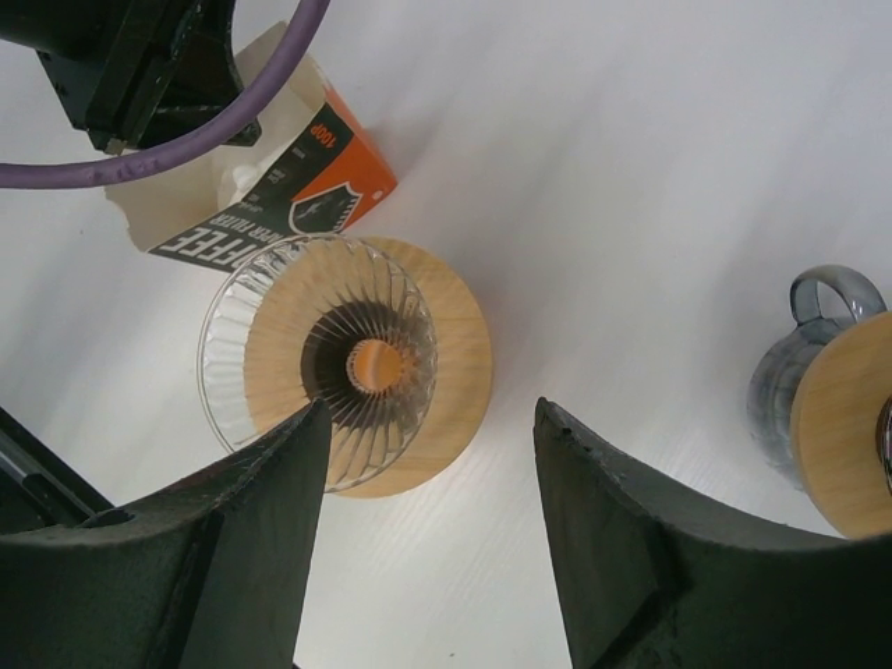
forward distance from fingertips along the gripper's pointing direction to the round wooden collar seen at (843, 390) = 0.05 meters.
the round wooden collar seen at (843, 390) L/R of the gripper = Right.
